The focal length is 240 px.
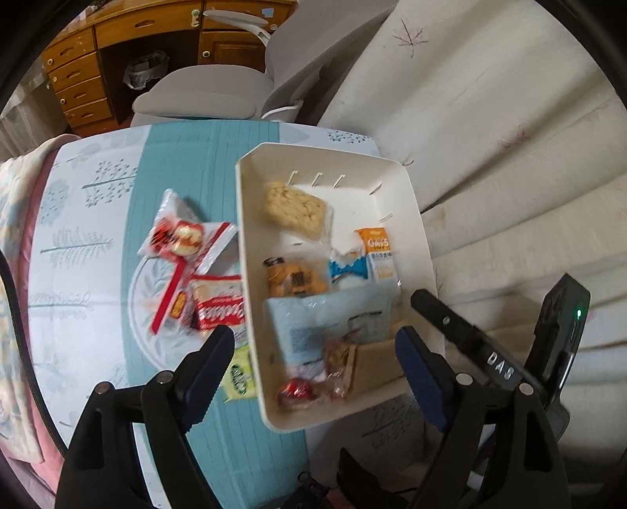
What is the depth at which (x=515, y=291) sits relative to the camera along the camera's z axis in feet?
0.725

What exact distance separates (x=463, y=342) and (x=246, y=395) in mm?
248

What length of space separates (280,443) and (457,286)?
1.104ft

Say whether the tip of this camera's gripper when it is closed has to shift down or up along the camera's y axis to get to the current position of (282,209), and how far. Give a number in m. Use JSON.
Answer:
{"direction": "up", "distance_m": 0.110}

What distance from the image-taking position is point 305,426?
20.5 centimetres

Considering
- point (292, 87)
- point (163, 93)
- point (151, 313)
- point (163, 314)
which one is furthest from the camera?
point (292, 87)

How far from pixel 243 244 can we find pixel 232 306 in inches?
3.27

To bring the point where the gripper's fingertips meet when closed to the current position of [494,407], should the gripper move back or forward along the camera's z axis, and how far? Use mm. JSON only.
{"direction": "back", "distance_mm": 77}

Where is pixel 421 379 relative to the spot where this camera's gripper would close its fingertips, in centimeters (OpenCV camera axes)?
(4.2, 0.9, -5.1)

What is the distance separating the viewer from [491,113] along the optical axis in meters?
0.194

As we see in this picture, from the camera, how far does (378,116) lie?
0.400 m

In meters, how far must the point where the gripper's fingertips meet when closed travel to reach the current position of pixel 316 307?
0.131

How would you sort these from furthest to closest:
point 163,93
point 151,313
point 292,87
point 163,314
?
point 292,87
point 163,93
point 151,313
point 163,314

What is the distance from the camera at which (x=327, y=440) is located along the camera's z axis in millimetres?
293

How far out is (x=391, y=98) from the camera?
1.136ft

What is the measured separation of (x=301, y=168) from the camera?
0.325 metres

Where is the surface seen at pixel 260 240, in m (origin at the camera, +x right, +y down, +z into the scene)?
(-0.069, -0.034, 0.315)

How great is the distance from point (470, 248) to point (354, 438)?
0.331 meters

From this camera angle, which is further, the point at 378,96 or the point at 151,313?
the point at 378,96

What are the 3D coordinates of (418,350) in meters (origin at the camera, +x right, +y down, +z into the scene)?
(0.043, 0.034, 0.087)

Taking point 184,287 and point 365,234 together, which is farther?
point 365,234

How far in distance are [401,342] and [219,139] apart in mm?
393

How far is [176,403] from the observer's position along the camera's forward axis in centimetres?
6.2

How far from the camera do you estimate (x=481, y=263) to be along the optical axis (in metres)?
0.255

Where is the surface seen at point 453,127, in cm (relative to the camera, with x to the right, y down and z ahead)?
(21.1, -20.7, 27.0)

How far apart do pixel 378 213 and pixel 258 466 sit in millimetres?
453
